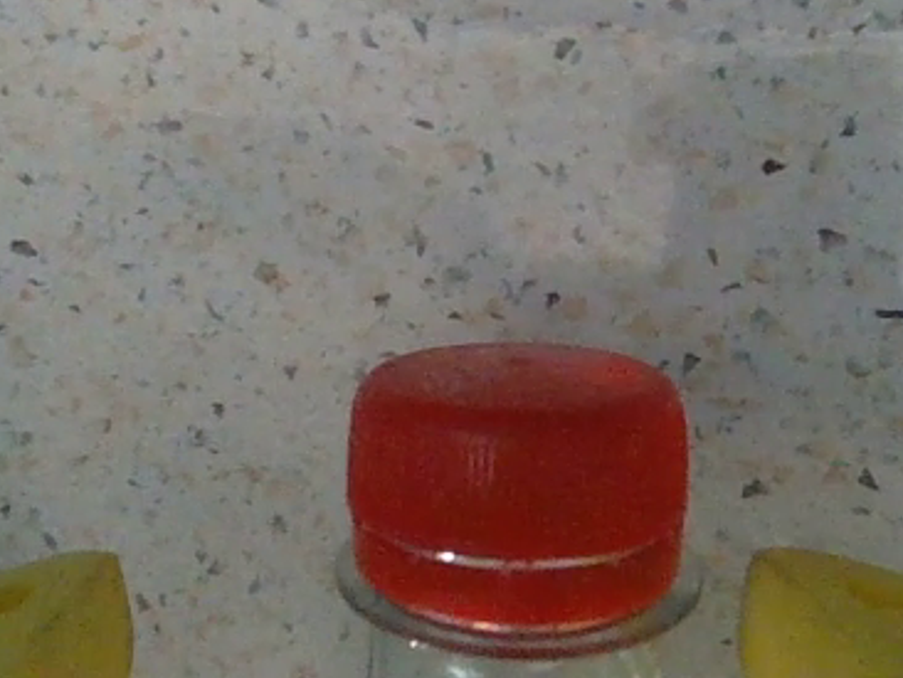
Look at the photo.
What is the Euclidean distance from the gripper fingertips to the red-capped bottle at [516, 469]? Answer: approx. 26 millimeters
